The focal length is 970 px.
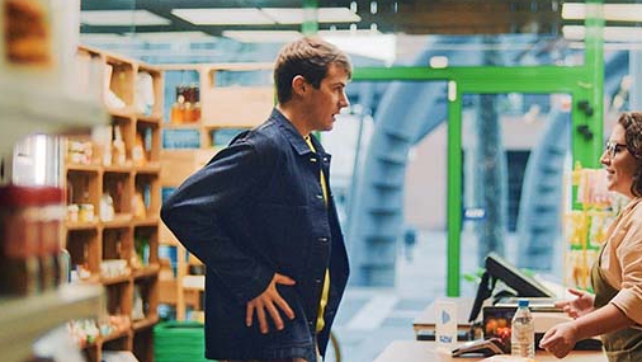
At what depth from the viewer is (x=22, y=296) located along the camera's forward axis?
1315 mm

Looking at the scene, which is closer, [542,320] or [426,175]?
[542,320]

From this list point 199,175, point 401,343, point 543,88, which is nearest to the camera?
point 199,175

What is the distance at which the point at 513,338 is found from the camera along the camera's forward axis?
3.40 metres

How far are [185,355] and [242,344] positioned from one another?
11.3 ft

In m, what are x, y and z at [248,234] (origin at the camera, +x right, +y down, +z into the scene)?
(-0.21, 0.15, 2.77)

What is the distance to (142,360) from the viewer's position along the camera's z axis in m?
6.47

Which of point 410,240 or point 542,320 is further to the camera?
point 410,240

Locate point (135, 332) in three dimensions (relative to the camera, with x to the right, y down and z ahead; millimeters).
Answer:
(-1177, 960, 6285)

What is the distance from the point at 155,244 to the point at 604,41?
3403 mm

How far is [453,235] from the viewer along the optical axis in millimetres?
6931

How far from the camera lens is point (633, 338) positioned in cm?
308

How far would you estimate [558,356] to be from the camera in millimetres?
2916

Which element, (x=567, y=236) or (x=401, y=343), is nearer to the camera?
(x=401, y=343)

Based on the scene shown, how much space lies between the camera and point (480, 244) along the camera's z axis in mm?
6936

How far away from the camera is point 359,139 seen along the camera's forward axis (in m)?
7.20

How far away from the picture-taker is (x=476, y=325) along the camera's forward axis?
12.5ft

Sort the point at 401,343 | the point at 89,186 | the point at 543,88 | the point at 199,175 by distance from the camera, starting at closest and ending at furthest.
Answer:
the point at 199,175 → the point at 401,343 → the point at 89,186 → the point at 543,88

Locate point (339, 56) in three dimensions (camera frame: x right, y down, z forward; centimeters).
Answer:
(6, -38, 299)

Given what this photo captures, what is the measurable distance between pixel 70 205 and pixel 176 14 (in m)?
2.23

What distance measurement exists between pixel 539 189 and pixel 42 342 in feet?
19.4

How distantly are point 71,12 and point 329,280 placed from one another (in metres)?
1.77

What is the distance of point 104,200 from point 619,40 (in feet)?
12.0
